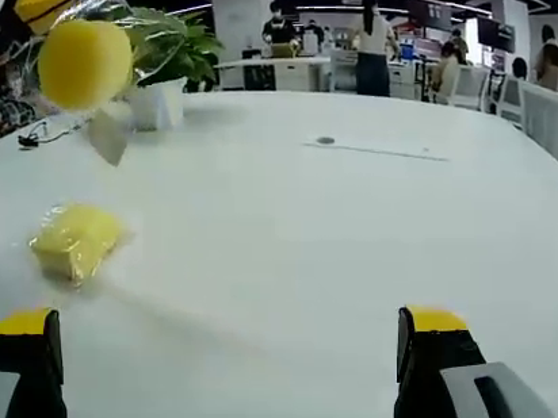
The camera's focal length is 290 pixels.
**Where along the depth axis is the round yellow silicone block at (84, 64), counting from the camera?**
14.1 centimeters

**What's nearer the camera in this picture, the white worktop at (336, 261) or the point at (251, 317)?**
the point at (251, 317)

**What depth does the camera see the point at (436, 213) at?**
33.9 centimeters

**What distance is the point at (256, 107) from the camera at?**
83.3 centimeters

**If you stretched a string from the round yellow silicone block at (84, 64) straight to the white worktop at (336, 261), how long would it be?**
27.6 centimeters

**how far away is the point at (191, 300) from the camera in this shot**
23.4 centimeters

